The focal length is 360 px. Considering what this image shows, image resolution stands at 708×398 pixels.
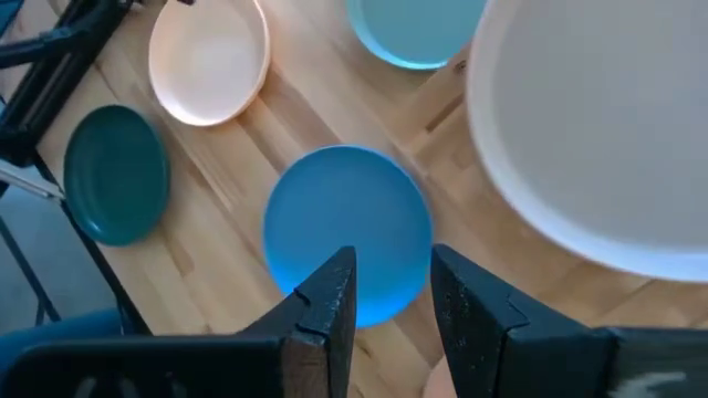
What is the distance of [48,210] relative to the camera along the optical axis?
0.59m

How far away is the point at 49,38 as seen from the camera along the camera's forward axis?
1.603 feet

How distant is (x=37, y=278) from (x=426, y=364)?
0.67 metres

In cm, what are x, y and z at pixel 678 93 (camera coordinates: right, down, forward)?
(16.0, -5.4, 17.9)

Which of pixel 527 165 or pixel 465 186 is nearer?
pixel 527 165

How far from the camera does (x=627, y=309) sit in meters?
0.33

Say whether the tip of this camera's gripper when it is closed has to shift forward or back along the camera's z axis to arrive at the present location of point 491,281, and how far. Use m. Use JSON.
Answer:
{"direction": "back", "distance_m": 0.030}

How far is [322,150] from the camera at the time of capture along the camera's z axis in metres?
0.39

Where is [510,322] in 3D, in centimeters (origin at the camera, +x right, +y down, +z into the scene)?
(2.6, 2.1, 6.2)

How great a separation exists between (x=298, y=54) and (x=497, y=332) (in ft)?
1.42

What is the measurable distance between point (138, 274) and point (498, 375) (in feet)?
1.95

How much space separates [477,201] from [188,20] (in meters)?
0.44

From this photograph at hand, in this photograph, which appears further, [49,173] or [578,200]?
[49,173]

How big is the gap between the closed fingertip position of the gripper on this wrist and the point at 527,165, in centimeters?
13.1

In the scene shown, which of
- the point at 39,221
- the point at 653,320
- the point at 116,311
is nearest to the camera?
the point at 653,320

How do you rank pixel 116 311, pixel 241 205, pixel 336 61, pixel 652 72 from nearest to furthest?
pixel 652 72
pixel 336 61
pixel 241 205
pixel 116 311

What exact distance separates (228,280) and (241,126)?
0.672 feet

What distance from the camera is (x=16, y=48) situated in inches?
18.68

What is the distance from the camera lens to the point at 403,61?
0.39m

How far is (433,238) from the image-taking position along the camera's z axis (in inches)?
15.34

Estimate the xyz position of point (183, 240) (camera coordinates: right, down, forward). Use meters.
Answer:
(-0.251, 0.057, 0.503)

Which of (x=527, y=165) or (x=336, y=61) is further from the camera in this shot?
(x=336, y=61)

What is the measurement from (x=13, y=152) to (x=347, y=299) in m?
0.76

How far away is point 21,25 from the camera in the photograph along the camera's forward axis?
1.959 feet

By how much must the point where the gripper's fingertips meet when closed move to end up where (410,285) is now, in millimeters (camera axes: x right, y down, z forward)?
(42, 72, 271)

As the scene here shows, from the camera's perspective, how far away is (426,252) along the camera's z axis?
0.37 m

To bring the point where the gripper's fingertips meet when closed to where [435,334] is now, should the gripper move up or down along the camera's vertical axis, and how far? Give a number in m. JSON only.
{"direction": "down", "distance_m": 0.129}
